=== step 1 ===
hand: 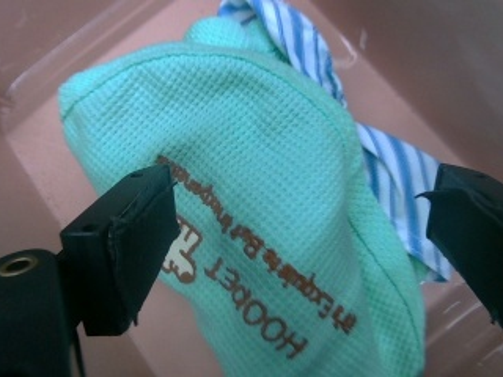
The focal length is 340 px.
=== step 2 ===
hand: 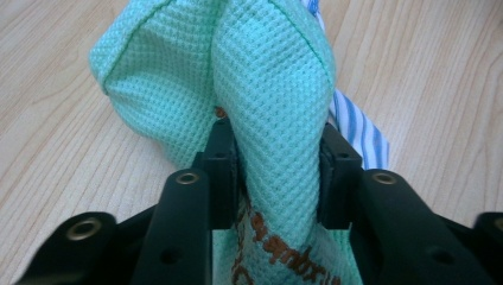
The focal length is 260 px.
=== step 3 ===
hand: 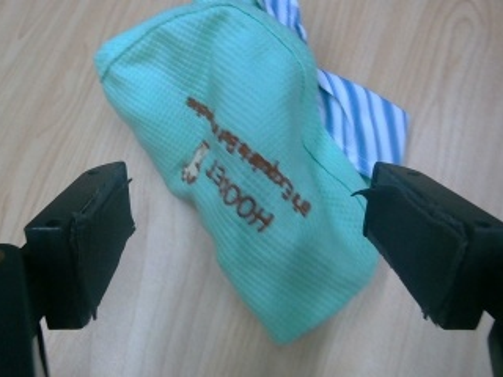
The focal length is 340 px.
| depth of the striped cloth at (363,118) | 19 centimetres |
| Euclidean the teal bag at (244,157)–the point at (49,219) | 9 centimetres |
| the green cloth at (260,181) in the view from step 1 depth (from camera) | 12 centimetres |
